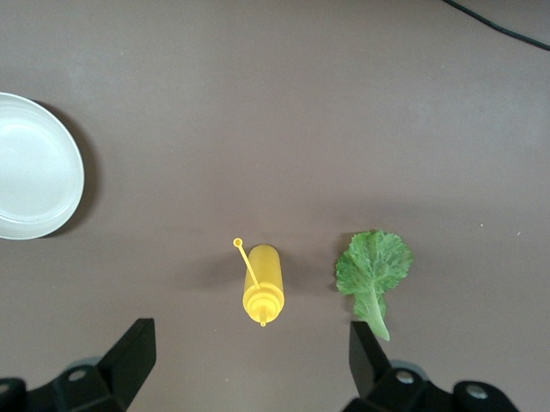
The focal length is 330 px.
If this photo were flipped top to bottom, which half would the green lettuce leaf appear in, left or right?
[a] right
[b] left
[a] right
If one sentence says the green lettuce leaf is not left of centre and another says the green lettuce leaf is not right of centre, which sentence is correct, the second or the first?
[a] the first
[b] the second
[a] the first
